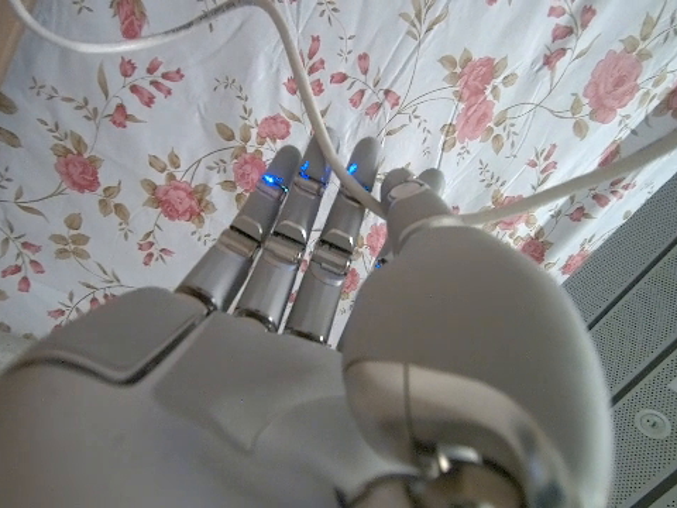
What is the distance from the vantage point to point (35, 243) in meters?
0.391

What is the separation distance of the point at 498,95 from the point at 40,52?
567 mm

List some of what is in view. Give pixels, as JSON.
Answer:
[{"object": "cable", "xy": [298, 72]}]

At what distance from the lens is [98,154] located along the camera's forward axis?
0.377m

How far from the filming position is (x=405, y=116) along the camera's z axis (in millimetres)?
450

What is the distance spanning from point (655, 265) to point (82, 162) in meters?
1.619

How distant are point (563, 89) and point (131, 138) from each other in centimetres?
59.1

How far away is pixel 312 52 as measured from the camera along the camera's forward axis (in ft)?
1.299

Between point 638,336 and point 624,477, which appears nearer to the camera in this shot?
point 624,477

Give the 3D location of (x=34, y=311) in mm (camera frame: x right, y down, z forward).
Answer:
(-433, 75, 415)

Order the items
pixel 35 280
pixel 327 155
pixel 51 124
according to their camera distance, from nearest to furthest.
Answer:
pixel 327 155 → pixel 51 124 → pixel 35 280

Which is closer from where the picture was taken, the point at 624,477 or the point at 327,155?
the point at 327,155

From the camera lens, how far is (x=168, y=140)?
0.393 m

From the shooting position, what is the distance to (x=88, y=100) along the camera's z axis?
35.5 centimetres

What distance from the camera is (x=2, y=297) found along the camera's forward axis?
1.299ft

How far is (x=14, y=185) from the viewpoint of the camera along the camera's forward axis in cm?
36.5

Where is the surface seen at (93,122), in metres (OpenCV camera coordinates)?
(-0.296, -0.147, 0.364)

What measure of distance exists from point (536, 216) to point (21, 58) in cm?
73.3
